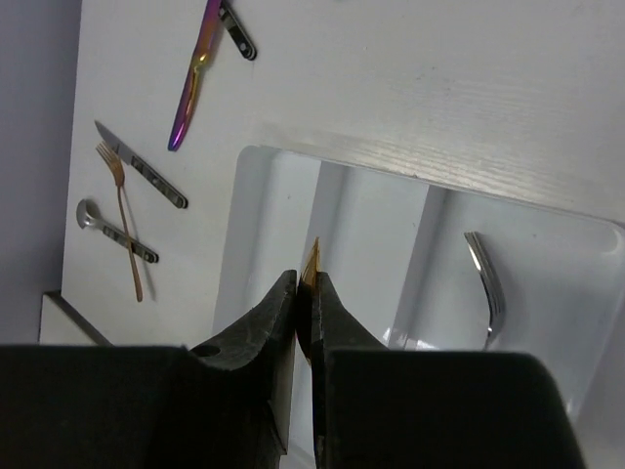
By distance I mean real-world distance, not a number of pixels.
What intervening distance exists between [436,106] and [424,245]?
0.092 m

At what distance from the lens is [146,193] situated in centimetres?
45.7

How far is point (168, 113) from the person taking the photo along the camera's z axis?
424mm

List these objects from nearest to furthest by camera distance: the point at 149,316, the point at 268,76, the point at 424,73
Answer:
the point at 424,73 → the point at 268,76 → the point at 149,316

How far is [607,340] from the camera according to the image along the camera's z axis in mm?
200

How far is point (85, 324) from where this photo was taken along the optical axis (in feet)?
1.890

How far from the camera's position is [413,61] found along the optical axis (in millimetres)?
257

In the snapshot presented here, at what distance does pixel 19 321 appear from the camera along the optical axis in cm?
63.9

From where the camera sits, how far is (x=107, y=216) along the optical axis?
0.518m

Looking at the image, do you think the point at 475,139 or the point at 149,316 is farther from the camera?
the point at 149,316

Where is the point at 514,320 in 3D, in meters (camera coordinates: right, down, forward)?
(0.115, 0.053, 0.227)

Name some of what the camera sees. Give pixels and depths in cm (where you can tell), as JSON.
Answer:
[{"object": "silver fork", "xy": [485, 278], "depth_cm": 23.3}, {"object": "gold utensil", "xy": [312, 256]}]

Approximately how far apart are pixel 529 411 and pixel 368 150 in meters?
0.261

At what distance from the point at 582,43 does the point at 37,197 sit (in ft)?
2.338

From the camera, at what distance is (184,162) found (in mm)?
412

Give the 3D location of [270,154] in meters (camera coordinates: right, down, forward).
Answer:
(-0.043, -0.065, 0.325)

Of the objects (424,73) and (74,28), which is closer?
(424,73)

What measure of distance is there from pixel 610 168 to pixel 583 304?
0.073 metres
